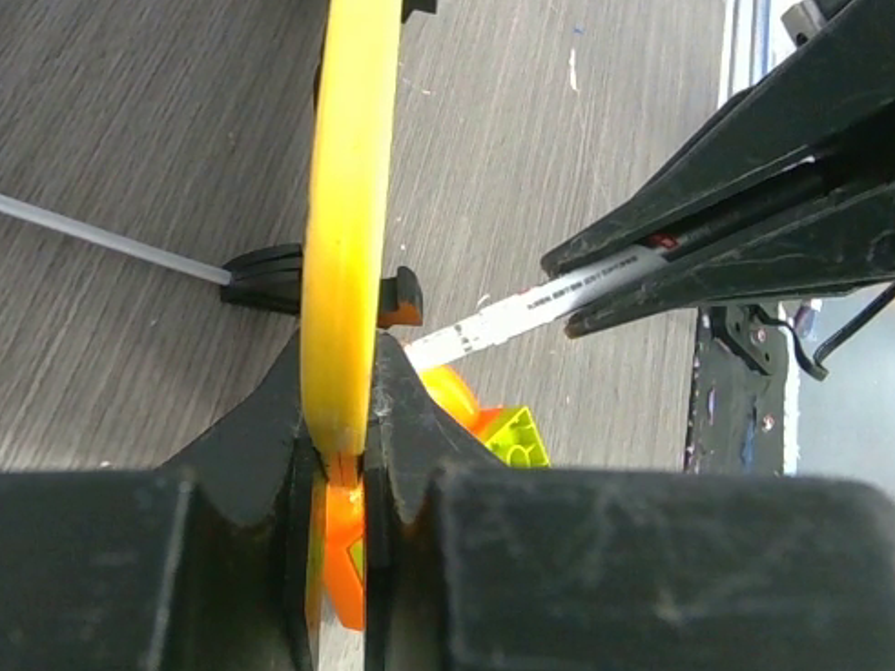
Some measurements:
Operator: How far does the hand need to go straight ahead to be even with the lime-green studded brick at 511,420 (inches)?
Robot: Approx. 2.3 inches.
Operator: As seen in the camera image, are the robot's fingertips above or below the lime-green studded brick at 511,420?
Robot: Above.
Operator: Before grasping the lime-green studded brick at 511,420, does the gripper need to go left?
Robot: nope
